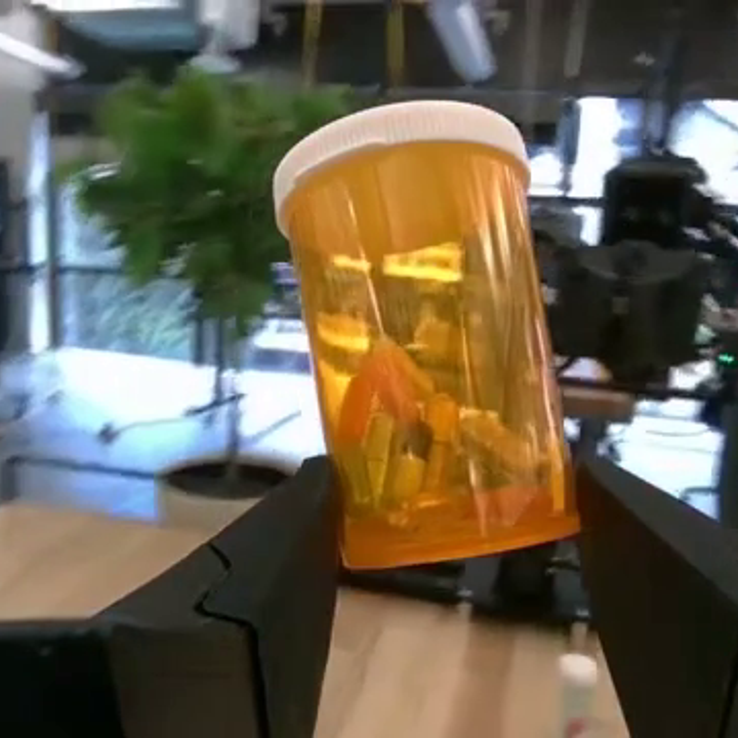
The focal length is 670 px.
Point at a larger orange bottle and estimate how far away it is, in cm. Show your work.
Pixel: (404, 181)
Edges: (390, 104), (453, 557)
Size in pixels = √((453 - 390)² + (557 - 104)²) = 457 px
Real size ≈ 6.8 cm
Depth = focal length · real size / size in pixels = 670 · 6.8 / 457 = 10.0 cm
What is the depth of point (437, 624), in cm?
62.4
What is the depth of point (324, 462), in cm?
10.4
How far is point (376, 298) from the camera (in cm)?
9.9
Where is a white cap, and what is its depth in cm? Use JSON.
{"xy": [417, 121], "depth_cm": 9.8}
